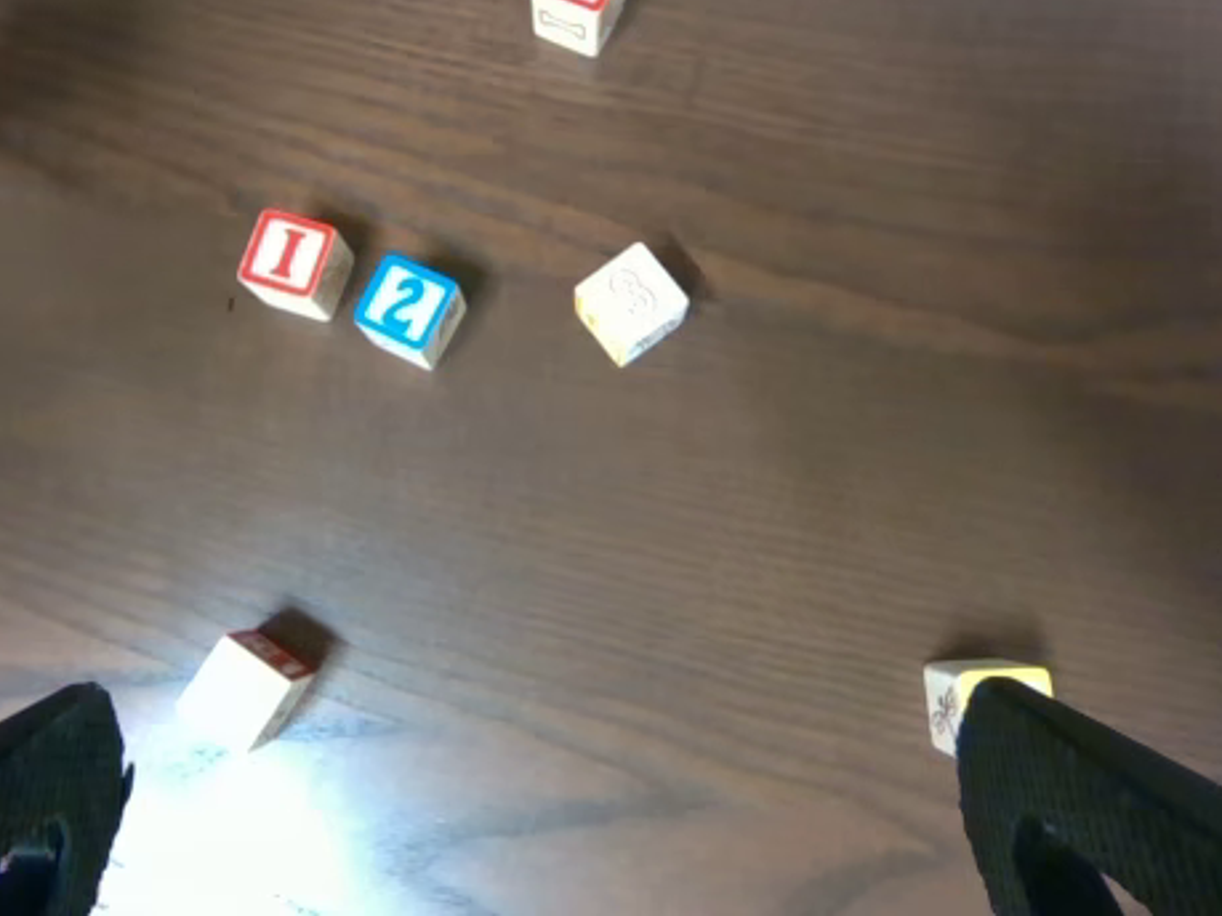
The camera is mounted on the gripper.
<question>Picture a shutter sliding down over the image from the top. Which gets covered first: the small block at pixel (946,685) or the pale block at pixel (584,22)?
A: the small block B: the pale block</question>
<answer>B</answer>
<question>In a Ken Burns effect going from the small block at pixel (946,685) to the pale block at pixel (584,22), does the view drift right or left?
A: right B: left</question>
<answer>B</answer>
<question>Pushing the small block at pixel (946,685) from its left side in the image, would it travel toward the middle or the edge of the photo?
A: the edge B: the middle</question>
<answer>A</answer>
